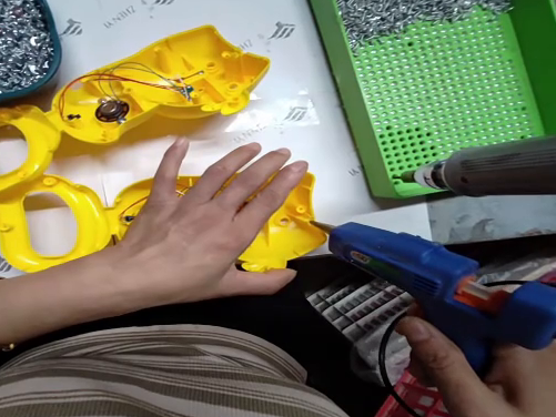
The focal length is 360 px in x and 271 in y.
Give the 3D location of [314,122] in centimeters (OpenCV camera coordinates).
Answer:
(2.6, -9.0, 29.8)

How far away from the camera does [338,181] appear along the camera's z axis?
0.305 m

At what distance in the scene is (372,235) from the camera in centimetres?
22.2

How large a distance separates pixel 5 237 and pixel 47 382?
12.9 cm

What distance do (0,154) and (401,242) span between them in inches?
11.50

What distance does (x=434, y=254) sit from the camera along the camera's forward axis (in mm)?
197

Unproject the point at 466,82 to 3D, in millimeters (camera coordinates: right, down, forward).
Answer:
(136, -126, 312)

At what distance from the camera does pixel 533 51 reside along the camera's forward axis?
0.315m

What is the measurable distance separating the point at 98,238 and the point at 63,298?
6.7cm

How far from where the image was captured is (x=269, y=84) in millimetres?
289

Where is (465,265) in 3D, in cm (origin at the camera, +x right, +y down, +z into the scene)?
(8.3, 3.5, 19.1)

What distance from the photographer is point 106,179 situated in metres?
0.261

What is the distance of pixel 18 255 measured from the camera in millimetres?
217

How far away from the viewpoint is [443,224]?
32.7cm

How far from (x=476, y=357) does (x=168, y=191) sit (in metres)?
0.201

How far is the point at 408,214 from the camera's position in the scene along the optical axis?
319 millimetres
